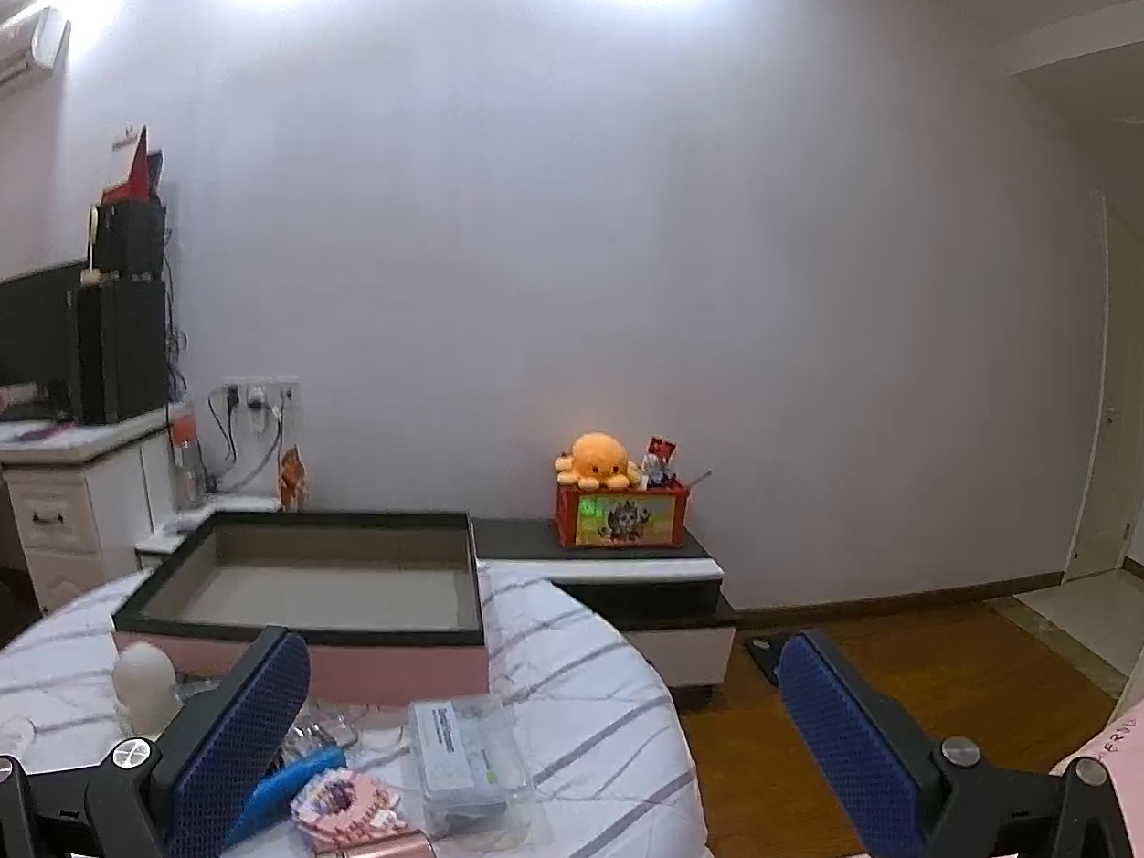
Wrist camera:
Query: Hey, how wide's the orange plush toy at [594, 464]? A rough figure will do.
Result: ~19 centimeters
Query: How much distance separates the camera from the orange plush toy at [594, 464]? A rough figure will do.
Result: ~138 centimeters
